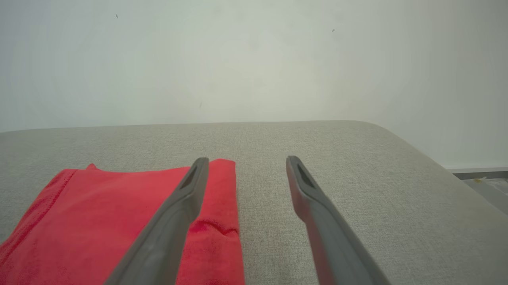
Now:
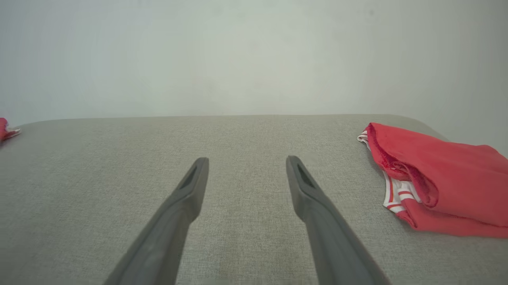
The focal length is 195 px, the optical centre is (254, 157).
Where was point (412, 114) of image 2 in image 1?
[374, 120]
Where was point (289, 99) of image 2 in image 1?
[263, 108]
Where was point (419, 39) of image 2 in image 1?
[375, 54]
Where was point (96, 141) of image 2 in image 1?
[69, 147]
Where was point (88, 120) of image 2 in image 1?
[60, 128]
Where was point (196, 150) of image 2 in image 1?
[171, 153]
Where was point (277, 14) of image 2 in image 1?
[249, 30]
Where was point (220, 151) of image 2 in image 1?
[194, 153]
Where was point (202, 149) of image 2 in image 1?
[176, 152]
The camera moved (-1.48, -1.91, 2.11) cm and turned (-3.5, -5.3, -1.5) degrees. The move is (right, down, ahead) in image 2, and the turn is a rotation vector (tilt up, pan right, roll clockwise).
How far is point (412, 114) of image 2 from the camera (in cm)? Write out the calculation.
In image 1: (374, 120)
Lens distortion: small
Without the rotation = (374, 120) rotated by (3.5, 5.3, 1.5) degrees = (404, 108)
Parallax in x = 404 - 412 = -8 px, too small to triangulate
Depth ≈ 59.2 cm
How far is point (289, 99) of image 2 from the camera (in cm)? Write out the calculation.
In image 1: (263, 108)
Lens distortion: small
Without the rotation = (263, 108) rotated by (3.5, 5.3, 1.5) degrees = (283, 95)
Parallax in x = 283 - 289 = -6 px, too small to triangulate
Depth ≈ 59.0 cm
